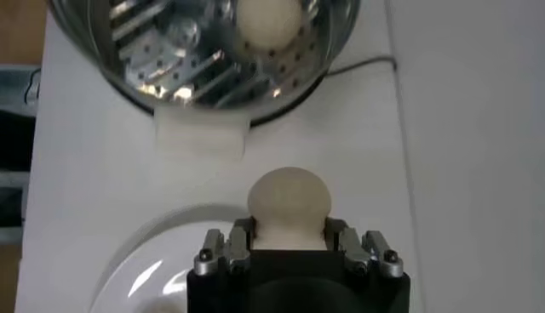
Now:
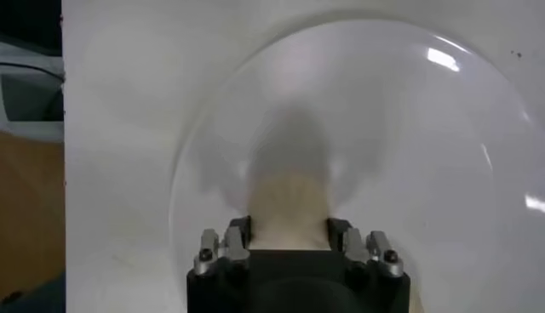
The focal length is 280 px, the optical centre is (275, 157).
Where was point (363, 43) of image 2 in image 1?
[199, 248]
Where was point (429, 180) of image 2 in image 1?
out of view
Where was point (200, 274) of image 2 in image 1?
on the gripper
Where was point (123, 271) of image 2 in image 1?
out of view
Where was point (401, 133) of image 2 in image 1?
hidden
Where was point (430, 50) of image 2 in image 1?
hidden
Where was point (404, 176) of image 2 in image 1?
out of view
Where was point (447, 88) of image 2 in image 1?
hidden
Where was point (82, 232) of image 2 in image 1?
out of view
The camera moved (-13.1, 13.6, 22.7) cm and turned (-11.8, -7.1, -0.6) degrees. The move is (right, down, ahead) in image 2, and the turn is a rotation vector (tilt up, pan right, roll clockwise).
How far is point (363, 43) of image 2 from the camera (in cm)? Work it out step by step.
In image 1: (199, 248)
Lens distortion: small
With the camera's turn undone = (199, 248) rotated by (11.8, 7.1, 0.6) degrees = (237, 185)
Shift in y = 185 − 43 = 142 px
Pixels from centre = 185 − 157 = 28 px
Depth = (focal length × move down − pixels from centre × move ahead) / shift = (280 × 13.6 − 28 × 22.7) / 142 = (3808 − 635.6) / 142 = 3172.4 / 142 = 22.3 cm
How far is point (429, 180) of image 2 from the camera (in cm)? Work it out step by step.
In image 1: out of view, so can't triangulate
Estimated depth ≈ 24.5 cm
